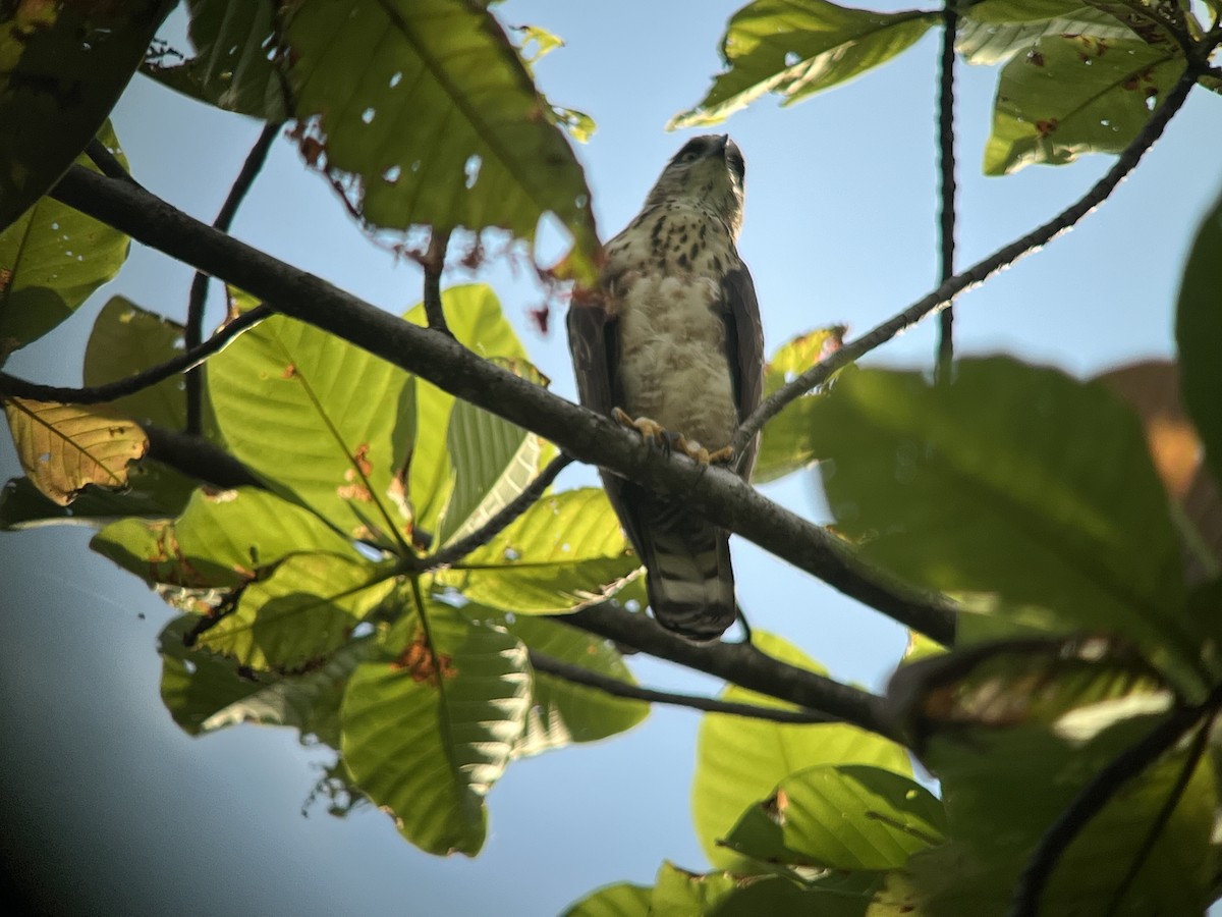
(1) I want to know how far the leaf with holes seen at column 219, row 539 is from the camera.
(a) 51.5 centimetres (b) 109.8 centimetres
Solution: b
